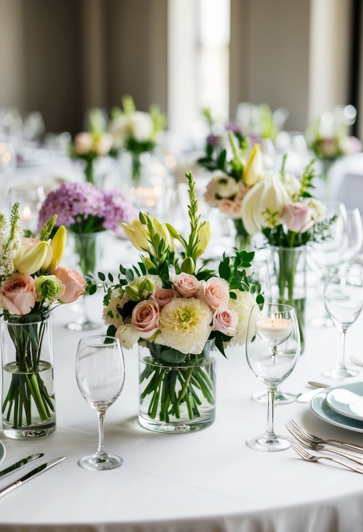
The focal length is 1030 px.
**Question:** How much is the distance from the spot at [49, 455] to the purple hydrangea bloom at [86, 206]?
a: 68 centimetres b: 15 centimetres c: 32 centimetres
**Answer:** a

**Question:** What distance separates the wine glass at [271, 360] from the camera?
a: 83 centimetres b: 147 centimetres
**Answer:** b

**Question:** depth of the clear glass cylinder vase at [290, 281]
a: 68 centimetres b: 113 centimetres c: 309 centimetres d: 187 centimetres
**Answer:** d

